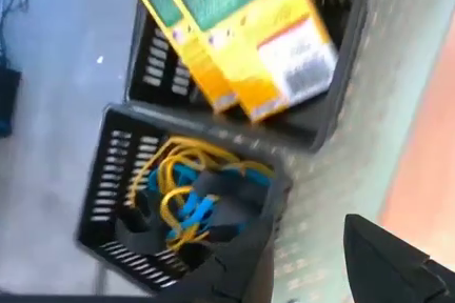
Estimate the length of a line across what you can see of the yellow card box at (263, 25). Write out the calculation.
True span ~ 6.8 cm
Endpoints: (209, 51), (313, 2)
Span in the image = sqrt((313 - 209)**2 + (51 - 2)**2) = 115 px
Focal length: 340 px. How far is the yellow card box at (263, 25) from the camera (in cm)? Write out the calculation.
Depth = focal length * true span / span in the image = 340 * 6.8 / 115 = 20.1 cm
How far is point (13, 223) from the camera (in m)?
2.263
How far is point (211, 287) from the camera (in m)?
0.061
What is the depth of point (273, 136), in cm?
21.4
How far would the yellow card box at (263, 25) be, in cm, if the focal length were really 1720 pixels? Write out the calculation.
Depth = focal length * true span / span in the image = 1720 * 6.8 / 115 = 101.7 cm
